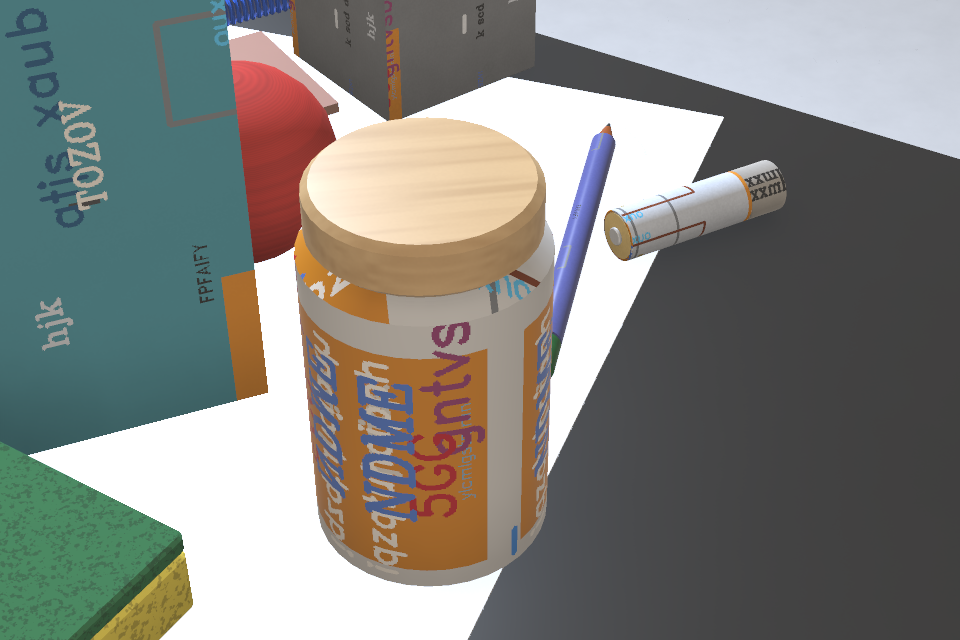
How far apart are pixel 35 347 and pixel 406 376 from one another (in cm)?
13.0

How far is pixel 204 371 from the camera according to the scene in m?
0.480

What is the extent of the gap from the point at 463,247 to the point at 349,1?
271mm

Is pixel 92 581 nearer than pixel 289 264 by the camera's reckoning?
Yes

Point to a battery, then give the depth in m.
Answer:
(694,210), 0.546 m

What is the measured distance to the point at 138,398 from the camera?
0.476 m

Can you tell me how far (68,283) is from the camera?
443 millimetres

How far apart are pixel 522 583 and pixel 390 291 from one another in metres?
0.108

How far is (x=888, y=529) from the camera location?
1.475ft

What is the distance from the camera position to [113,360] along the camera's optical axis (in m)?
0.464

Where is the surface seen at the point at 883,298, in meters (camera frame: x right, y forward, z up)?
(0.135, 0.533, 0.007)

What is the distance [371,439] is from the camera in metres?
0.396

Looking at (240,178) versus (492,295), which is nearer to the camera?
(492,295)

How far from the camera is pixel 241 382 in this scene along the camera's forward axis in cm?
48.8

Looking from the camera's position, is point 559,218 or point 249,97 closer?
point 249,97

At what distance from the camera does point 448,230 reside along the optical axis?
0.365 metres

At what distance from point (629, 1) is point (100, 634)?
2157 mm

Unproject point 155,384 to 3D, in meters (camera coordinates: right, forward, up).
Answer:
(-0.097, 0.475, -0.019)
